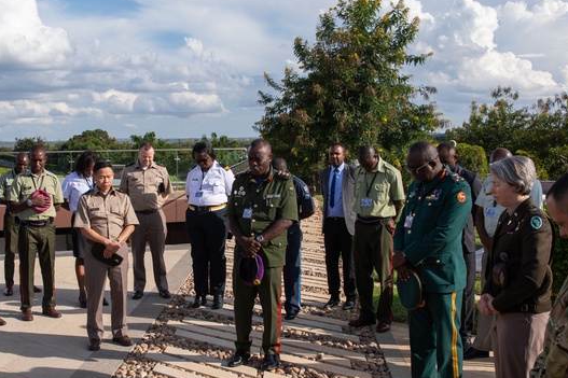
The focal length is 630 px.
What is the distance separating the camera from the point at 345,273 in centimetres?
776

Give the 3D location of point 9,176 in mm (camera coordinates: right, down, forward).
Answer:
(-3963, -187, 8711)

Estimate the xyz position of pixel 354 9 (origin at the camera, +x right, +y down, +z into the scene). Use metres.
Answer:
(1.56, -4.12, 14.82)

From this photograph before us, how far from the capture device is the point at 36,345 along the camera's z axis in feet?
19.4

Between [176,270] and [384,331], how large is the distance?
12.7ft

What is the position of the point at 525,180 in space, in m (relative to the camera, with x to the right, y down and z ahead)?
(1.38, -0.05, 3.86)

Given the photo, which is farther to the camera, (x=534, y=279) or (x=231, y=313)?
(x=231, y=313)

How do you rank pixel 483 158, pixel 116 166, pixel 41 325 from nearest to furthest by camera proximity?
1. pixel 41 325
2. pixel 116 166
3. pixel 483 158

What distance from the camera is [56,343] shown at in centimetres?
601

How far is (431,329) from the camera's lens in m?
4.71

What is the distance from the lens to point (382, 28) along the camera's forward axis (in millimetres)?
14723

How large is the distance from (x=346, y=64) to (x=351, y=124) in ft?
4.46

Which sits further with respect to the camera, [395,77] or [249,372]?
[395,77]

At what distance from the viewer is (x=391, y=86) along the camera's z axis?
48.4 ft

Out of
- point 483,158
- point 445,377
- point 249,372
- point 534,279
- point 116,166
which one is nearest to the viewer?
point 534,279

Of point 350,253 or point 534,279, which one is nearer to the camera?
point 534,279

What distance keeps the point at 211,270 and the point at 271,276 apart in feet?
7.88

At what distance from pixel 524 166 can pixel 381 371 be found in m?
2.53

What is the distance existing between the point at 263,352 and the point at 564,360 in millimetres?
3666

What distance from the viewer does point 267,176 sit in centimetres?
558

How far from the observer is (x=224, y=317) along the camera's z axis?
7.19m

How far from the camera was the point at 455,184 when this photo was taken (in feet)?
15.4

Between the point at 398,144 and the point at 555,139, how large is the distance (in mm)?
10602
